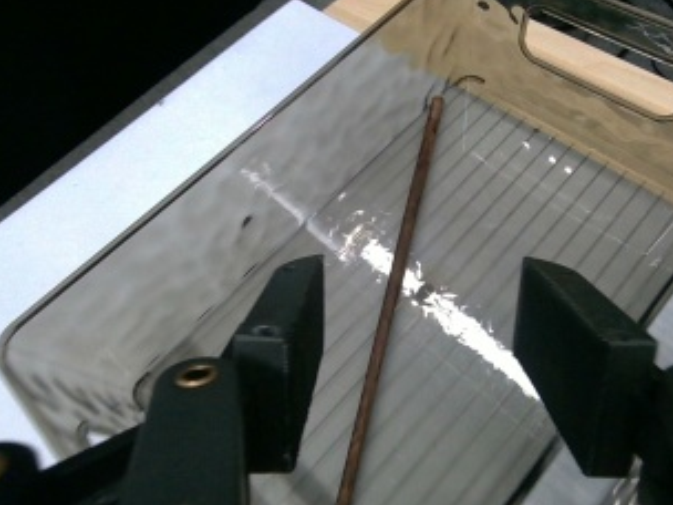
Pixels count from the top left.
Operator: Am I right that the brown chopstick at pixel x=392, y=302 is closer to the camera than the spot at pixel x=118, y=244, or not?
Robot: no
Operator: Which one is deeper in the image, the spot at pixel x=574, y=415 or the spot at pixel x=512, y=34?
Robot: the spot at pixel x=512, y=34
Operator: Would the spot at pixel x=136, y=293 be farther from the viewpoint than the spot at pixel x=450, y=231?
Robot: no
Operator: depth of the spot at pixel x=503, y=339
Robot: 0.206 meters
